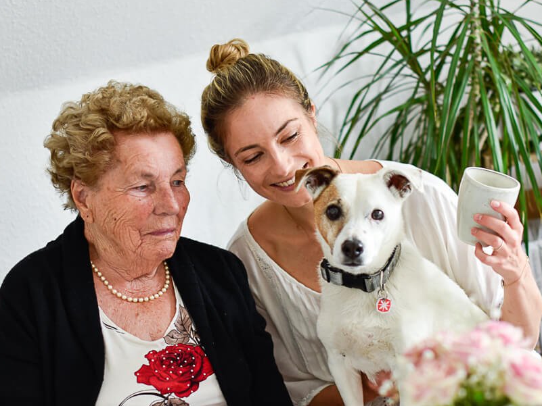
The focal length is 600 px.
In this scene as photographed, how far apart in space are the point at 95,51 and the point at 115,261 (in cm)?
85

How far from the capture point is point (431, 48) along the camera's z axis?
1.88 metres

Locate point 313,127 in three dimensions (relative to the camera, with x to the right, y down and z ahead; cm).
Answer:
(11, -19, 153)

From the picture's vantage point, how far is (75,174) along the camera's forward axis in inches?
53.4

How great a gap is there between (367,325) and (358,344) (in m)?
0.05

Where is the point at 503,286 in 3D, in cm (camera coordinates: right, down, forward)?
(50, 18, 130)

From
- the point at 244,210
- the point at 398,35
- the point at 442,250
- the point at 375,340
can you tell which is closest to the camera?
the point at 375,340

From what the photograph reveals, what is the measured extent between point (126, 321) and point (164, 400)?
0.19 metres

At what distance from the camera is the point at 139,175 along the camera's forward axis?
4.37ft

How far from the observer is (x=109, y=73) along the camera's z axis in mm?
2068

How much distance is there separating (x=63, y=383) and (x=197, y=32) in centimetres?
135

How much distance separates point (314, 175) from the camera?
4.15 feet

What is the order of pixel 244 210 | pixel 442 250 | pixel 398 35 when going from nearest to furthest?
pixel 442 250, pixel 398 35, pixel 244 210

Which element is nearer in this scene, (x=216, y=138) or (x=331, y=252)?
(x=331, y=252)

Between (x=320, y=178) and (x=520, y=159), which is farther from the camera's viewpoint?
(x=520, y=159)

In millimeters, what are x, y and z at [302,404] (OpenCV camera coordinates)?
(82, 535, 1590)

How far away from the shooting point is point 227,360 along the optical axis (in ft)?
4.42

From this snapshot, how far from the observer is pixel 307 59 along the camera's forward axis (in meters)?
2.47

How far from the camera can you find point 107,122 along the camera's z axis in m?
1.35

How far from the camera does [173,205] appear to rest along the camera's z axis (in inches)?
53.2

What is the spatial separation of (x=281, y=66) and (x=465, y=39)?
3.92 feet

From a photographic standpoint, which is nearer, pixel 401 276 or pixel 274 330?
pixel 401 276

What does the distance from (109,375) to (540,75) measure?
156cm
